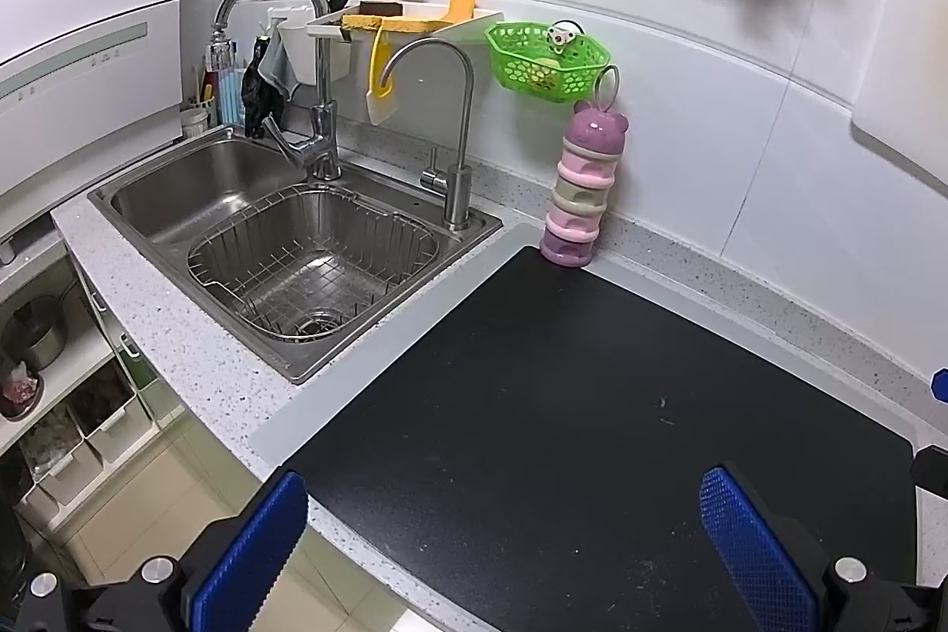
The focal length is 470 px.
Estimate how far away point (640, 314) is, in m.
0.588
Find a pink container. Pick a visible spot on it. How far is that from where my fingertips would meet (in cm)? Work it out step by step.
Where the fingertips would meet: at (497, 461), depth ≈ 13.1 cm
Pink container: at (570, 227), depth ≈ 60.2 cm
Forward = object depth - fingertip depth = 60.2 - 13.1 = 47.1 cm
Right of the fingertips ≈ 9.4 cm
Down from the fingertips ≈ -18.0 cm
Straight-line distance = sqrt(forward^2 + right^2 + down^2) = sqrt(47.1^2 + 9.4^2 + (-18.0)^2) = 51.3 cm
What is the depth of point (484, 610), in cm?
31.0
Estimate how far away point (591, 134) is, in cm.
51.5
